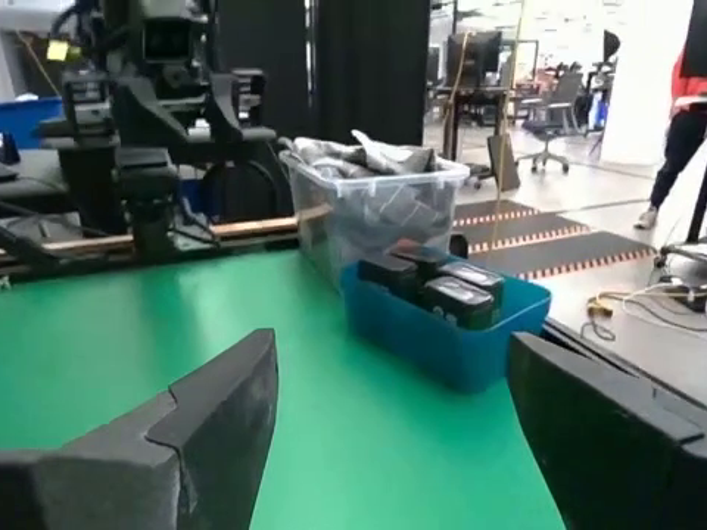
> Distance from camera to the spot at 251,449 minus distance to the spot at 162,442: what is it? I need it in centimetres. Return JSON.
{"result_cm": 2.7}
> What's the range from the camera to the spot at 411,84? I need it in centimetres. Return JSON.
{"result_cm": 212.6}
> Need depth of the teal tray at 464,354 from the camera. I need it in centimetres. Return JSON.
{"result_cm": 39.1}
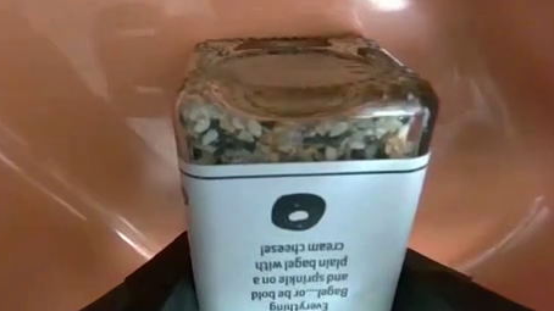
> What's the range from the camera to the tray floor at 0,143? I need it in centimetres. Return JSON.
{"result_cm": 10.1}
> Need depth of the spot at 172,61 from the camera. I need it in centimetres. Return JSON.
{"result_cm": 9.5}
